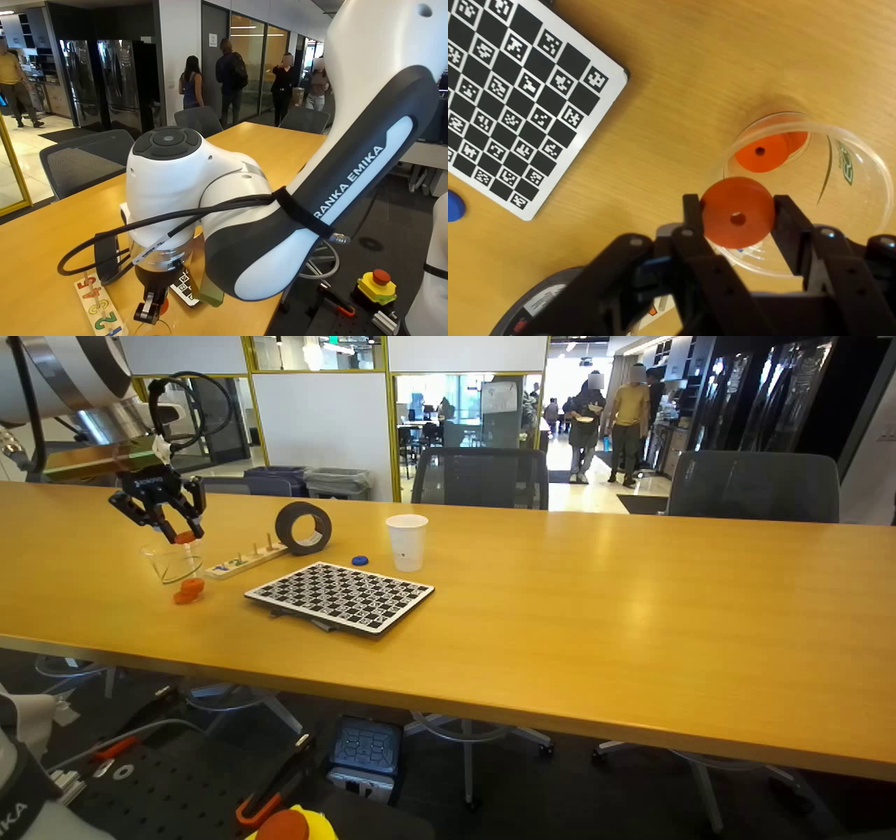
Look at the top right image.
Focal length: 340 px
### What's the range from the camera to the spot at pixel x=691, y=306? [m] Answer in a sentence.
From where the picture was taken, the spot at pixel x=691, y=306 is about 0.102 meters away.

### From the camera's viewpoint, is the spot at pixel x=766, y=301 closer in than the orange disc at x=762, y=153?
Yes.

### Depth-wise, which is further back, the spot at pixel x=698, y=258 or the spot at pixel x=678, y=128? Answer in a sentence.
Seen from the camera, of the spot at pixel x=698, y=258 and the spot at pixel x=678, y=128 the further one is the spot at pixel x=678, y=128.

### Which has the larger distance to the camera, the spot at pixel x=538, y=308 or the spot at pixel x=681, y=245? Answer in a sentence.
Of the spot at pixel x=538, y=308 and the spot at pixel x=681, y=245, the one with the larger depth is the spot at pixel x=538, y=308.

### Based on this photo, what's the distance between the spot at pixel x=678, y=128 and the spot at pixel x=865, y=126? [m] Answer in a sentence.
The distance separating the spot at pixel x=678, y=128 and the spot at pixel x=865, y=126 is roughly 0.144 meters.

### Q: distance between the orange disc at x=762, y=153 and the spot at pixel x=538, y=308? [m] Answer in a sentence.
Between the orange disc at x=762, y=153 and the spot at pixel x=538, y=308, the distance is 0.295 meters.

### What distance is the spot at pixel x=865, y=126 from the camera at? [m] Answer in a sentence.
Along the camera's viewing axis, the spot at pixel x=865, y=126 is 0.259 meters out.

### Distance from the spot at pixel x=681, y=245 to the spot at pixel x=766, y=301? [m] Answer in a sentence.
The spot at pixel x=766, y=301 and the spot at pixel x=681, y=245 sit about 0.035 meters from each other.

